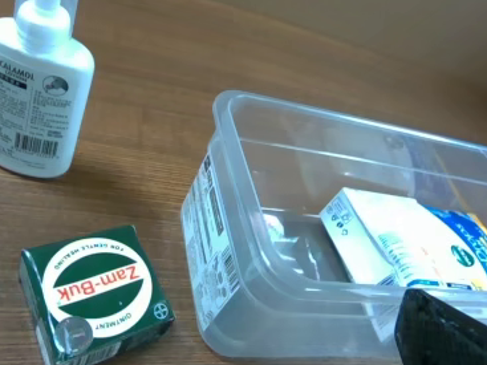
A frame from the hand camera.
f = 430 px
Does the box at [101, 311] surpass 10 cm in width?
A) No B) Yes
A
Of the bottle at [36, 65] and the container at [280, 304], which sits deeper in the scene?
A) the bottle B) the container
A
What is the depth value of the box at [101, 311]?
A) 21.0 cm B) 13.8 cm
A
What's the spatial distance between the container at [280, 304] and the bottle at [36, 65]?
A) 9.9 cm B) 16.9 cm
B
